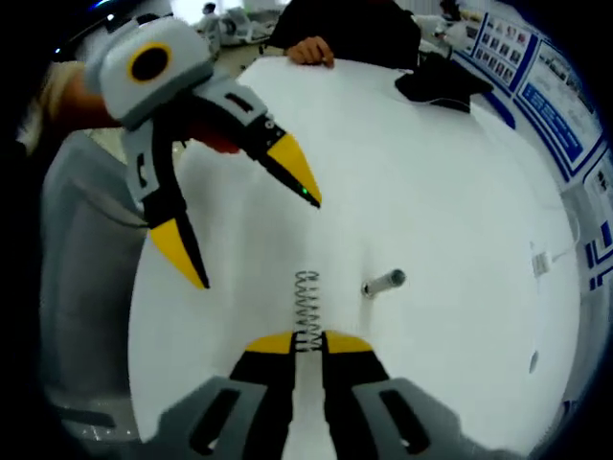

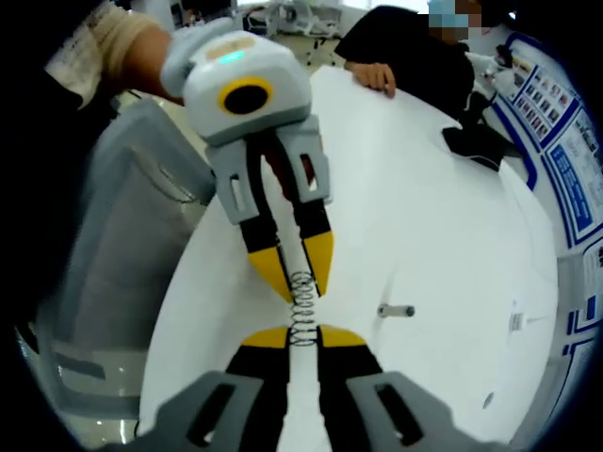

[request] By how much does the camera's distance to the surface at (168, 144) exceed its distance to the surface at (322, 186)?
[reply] 41 mm.
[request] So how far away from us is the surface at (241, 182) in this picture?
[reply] 129 mm.
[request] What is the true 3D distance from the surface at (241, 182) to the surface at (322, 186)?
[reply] 55 mm.
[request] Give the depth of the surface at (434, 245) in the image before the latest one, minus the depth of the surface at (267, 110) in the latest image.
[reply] 87 mm.
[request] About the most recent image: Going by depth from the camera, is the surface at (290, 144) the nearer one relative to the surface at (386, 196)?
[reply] Yes.
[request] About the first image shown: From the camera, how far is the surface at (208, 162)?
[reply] 219 mm.
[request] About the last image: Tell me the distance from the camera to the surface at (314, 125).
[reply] 126 mm.
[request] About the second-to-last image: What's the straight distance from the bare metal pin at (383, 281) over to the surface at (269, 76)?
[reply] 436 mm.
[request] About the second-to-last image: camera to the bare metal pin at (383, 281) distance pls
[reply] 126 mm.
